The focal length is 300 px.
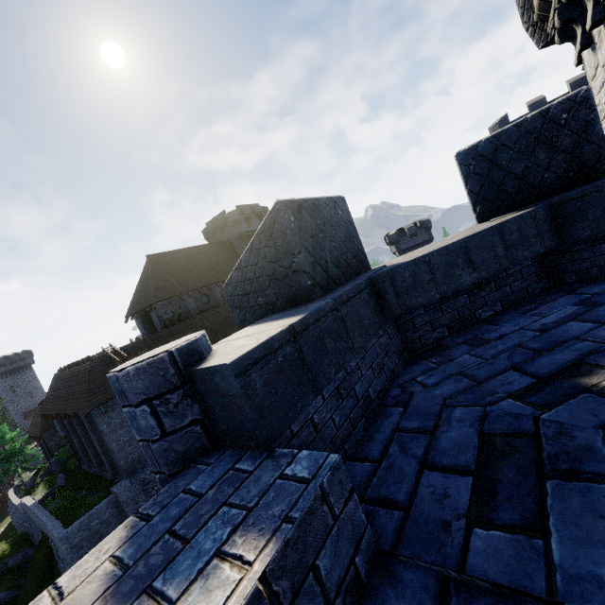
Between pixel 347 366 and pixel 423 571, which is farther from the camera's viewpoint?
pixel 347 366

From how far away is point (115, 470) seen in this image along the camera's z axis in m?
23.5

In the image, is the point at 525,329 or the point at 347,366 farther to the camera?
the point at 525,329

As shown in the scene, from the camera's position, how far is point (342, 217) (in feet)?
11.7

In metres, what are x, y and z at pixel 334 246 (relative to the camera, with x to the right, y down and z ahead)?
(0.34, -0.61, 3.26)

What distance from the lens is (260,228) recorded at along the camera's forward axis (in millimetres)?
2910

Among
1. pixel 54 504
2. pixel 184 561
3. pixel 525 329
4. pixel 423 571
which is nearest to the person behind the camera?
pixel 184 561

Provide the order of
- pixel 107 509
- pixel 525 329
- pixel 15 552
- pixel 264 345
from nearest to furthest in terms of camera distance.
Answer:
1. pixel 264 345
2. pixel 525 329
3. pixel 107 509
4. pixel 15 552

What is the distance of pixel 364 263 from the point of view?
3711 millimetres

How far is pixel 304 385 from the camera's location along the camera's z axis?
1984 millimetres

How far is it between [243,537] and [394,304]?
2.50 m

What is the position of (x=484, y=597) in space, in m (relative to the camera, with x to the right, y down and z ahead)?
(0.67, 1.09, 1.12)

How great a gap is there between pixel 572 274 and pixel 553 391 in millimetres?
2340

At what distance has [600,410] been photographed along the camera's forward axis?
5.52 feet

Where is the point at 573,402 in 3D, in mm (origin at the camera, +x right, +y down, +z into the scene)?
(1628, 599, 1818)

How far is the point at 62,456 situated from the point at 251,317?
1688 inches

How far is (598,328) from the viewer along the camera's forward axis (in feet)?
8.18

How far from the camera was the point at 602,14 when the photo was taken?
171 inches

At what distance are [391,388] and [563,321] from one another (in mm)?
1731

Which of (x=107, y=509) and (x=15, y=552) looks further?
(x=15, y=552)

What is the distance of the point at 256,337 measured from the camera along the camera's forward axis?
205 cm

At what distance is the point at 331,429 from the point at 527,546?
1125 millimetres

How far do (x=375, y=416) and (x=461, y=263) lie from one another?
1.90m
